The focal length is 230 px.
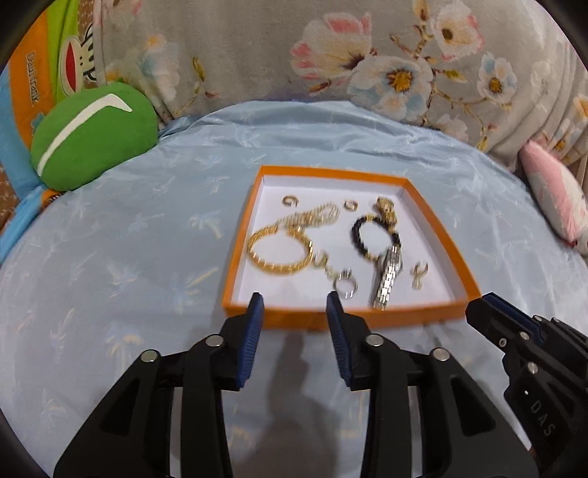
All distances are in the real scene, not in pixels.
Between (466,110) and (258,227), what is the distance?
64.5 cm

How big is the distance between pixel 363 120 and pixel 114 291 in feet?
1.66

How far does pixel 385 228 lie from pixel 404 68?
1.410 ft

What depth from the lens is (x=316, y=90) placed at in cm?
44.9

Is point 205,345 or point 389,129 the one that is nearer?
point 205,345

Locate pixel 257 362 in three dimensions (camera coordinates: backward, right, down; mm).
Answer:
(-134, -25, 83)

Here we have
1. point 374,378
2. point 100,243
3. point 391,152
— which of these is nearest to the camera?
point 374,378

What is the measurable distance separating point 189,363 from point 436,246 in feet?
0.82

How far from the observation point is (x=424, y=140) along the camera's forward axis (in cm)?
42.9

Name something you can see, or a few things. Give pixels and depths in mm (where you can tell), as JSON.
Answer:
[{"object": "hoop earring", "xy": [322, 262]}, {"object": "orange tray", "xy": [235, 265], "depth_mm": 165}, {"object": "gold bracelet", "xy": [279, 250]}]

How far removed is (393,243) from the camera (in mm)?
228

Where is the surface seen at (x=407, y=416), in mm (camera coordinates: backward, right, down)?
(-40, 30, 47)

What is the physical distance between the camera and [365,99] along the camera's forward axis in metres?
0.46

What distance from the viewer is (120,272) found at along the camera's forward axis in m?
0.18

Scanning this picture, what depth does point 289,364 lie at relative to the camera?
0.13 m

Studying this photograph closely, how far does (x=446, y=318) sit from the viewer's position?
6.00 inches

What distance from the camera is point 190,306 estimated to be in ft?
0.53

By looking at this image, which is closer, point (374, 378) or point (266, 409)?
point (374, 378)
